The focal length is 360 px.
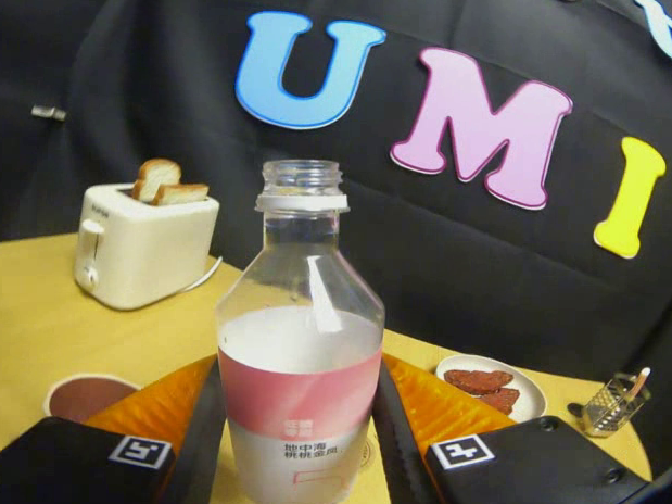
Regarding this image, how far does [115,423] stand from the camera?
0.275 ft

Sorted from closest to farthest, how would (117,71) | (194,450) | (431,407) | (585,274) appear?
(194,450) < (431,407) < (585,274) < (117,71)

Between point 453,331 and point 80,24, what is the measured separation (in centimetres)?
146.9

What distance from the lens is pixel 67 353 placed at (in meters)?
0.31

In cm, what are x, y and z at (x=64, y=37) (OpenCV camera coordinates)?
(-83.8, -73.6, 65.6)

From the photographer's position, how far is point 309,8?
2.115 feet

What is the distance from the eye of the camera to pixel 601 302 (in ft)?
2.12

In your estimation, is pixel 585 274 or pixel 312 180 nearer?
pixel 312 180

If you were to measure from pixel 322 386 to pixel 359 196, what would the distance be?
0.64 metres

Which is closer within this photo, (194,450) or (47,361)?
(194,450)

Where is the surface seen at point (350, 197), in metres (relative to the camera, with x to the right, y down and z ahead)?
(0.030, -0.127, 0.719)

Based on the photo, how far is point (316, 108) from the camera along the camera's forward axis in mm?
695

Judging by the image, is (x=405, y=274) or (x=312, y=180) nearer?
(x=312, y=180)

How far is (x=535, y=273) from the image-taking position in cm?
66.9

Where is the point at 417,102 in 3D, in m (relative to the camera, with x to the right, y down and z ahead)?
(0.172, -0.341, 0.650)

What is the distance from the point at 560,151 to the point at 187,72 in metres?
0.90

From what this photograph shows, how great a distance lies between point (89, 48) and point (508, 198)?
127.3 centimetres

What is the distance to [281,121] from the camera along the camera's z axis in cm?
71.8

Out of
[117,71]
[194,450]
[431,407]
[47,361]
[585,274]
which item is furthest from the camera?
[117,71]

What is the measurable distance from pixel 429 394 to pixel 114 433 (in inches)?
4.01

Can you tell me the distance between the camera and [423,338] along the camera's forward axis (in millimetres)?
748

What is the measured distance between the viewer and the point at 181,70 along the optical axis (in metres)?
0.73

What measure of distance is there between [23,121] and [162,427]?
1155 millimetres
